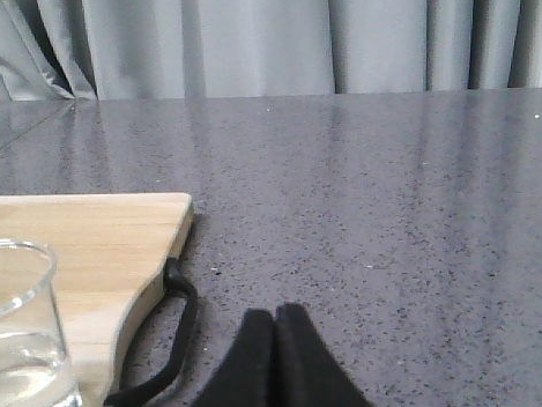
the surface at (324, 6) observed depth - 65.5 centimeters
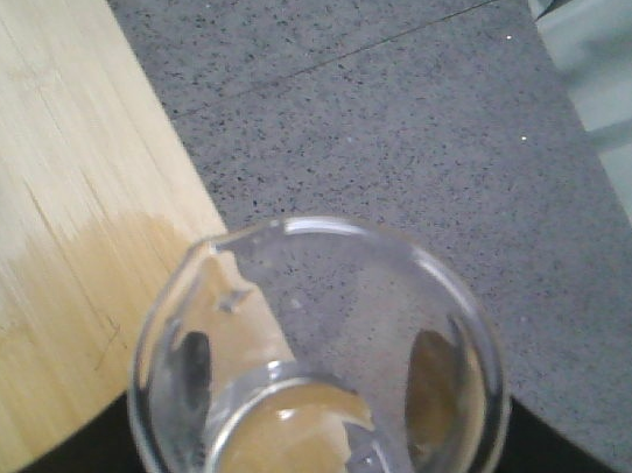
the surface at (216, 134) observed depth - 31.0 centimeters
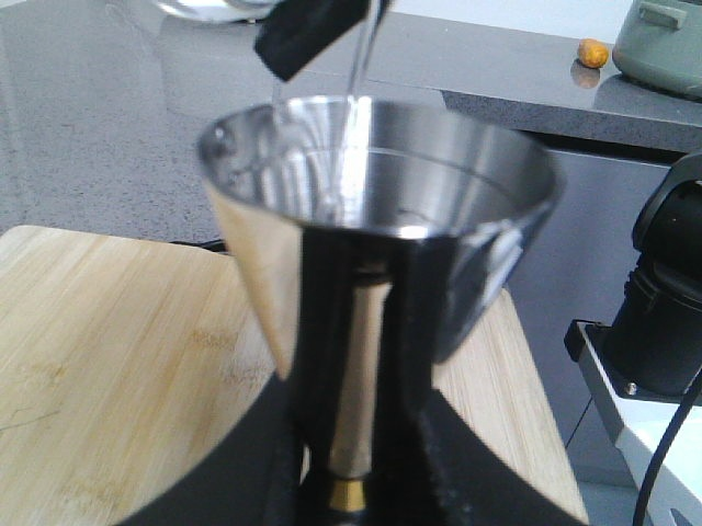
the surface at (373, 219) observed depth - 9.8 centimeters
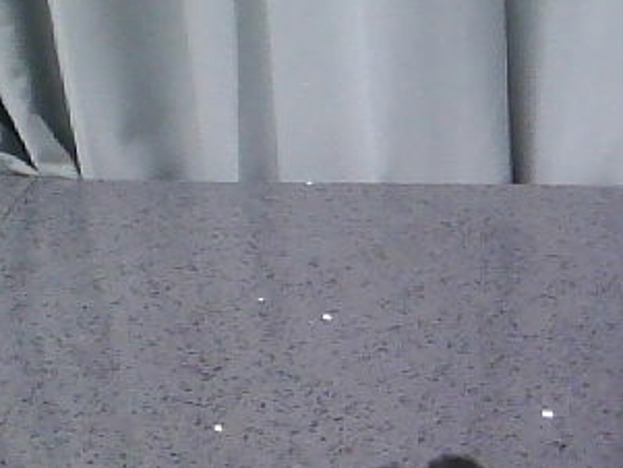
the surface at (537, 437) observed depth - 45.4 centimeters
